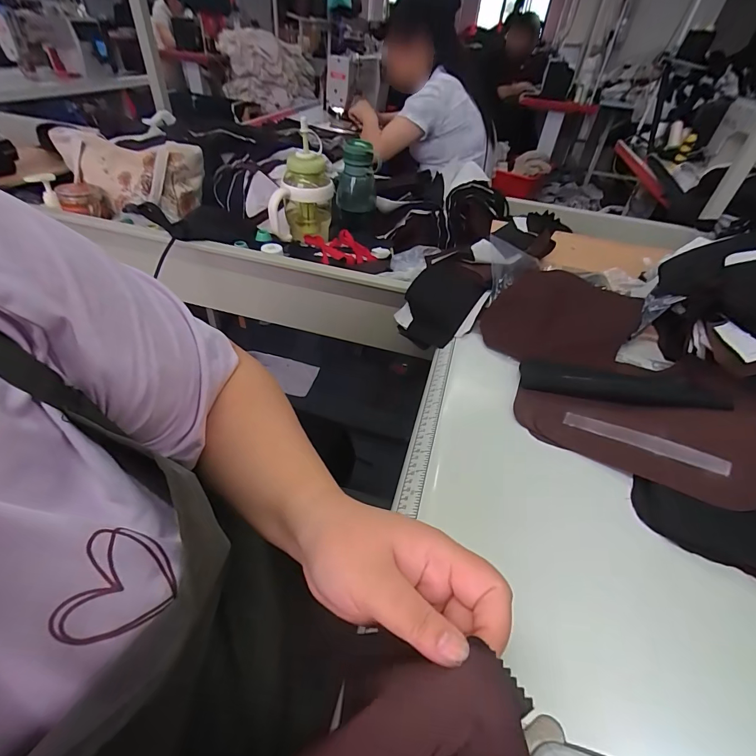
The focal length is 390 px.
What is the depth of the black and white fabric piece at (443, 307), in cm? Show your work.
Edge pixels: (469, 261), (417, 345)
Physical size ~ 15.3 cm
Size in pixels = sqrt((469 - 417)**2 + (345 - 261)**2) = 99 px
Distance from the camera = focal length * physical size / size in pixels = 390 * 15.3 / 99 = 60.3 cm
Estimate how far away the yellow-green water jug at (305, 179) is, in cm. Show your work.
Edge pixels: (303, 116), (290, 241)
Physical size ~ 25.9 cm
Size in pixels = sqrt((303 - 290)**2 + (241 - 116)**2) = 126 px
Distance from the camera = focal length * physical size / size in pixels = 390 * 25.9 / 126 = 80.2 cm
